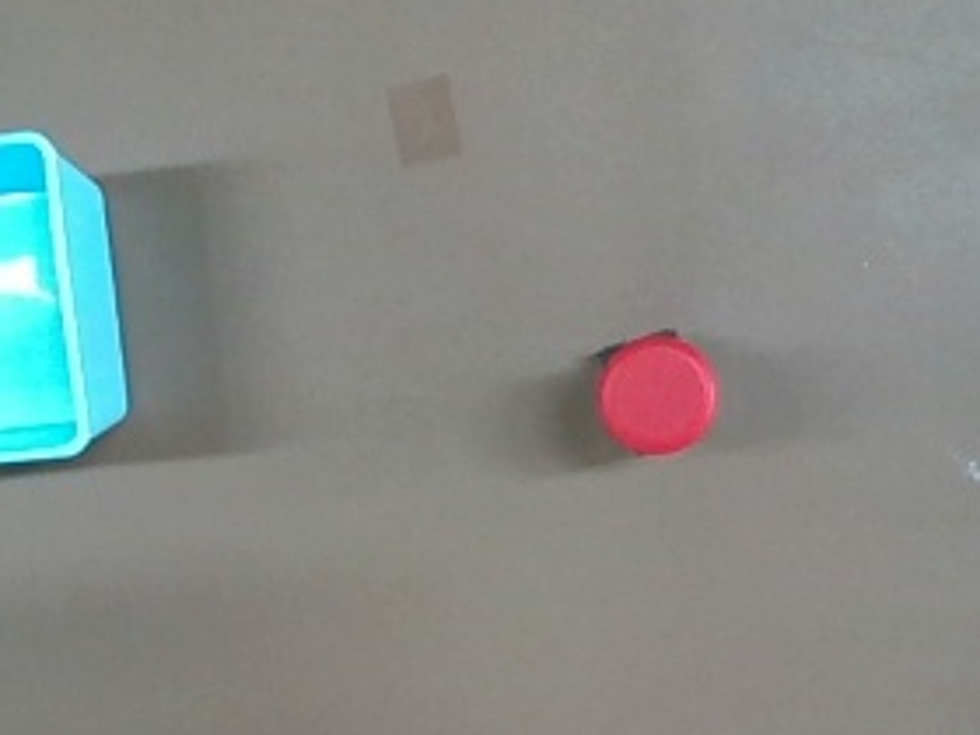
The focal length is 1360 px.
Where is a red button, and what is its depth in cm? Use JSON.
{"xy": [656, 390], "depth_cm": 44.2}
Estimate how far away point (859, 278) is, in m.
0.507
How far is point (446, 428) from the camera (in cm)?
52.4
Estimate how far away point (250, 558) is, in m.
0.535
